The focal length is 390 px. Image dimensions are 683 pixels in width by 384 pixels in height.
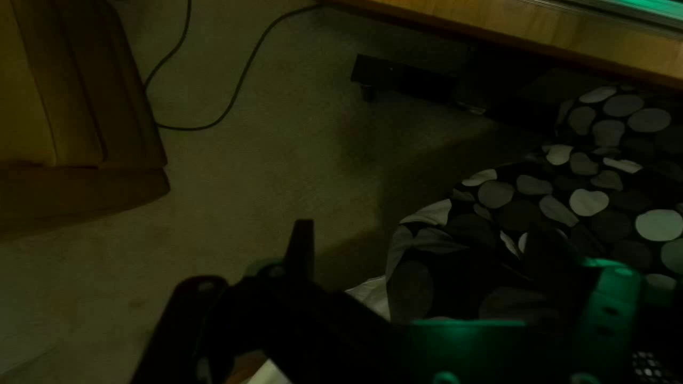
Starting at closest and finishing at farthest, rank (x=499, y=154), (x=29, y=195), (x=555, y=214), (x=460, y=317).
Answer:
1. (x=460, y=317)
2. (x=555, y=214)
3. (x=29, y=195)
4. (x=499, y=154)

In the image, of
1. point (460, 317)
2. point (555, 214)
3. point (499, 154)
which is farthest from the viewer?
point (499, 154)

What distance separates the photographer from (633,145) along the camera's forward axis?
0.48 metres

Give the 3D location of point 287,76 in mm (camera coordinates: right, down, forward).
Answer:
(-165, -336, 1122)

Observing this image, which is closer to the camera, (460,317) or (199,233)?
(460,317)

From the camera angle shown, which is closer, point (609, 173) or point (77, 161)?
point (609, 173)

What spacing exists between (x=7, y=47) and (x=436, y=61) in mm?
956

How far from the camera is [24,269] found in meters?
1.33

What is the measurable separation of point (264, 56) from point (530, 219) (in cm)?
89.7

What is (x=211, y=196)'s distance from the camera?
1193 millimetres

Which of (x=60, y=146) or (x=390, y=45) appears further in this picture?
(x=390, y=45)

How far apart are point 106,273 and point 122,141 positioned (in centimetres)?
51.6

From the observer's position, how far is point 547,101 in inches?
37.81

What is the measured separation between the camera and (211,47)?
3.805 feet

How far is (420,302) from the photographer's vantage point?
432mm

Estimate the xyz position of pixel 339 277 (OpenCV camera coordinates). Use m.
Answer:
(-0.015, 0.243, 1.134)

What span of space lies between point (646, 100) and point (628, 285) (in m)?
0.51

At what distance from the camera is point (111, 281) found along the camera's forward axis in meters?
1.28

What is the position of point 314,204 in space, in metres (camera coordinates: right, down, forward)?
(-0.089, 0.030, 1.134)

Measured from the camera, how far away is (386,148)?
3.551 ft

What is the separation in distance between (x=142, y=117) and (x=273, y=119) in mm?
382

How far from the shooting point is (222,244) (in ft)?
3.92

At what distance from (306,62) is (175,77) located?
16.20 inches
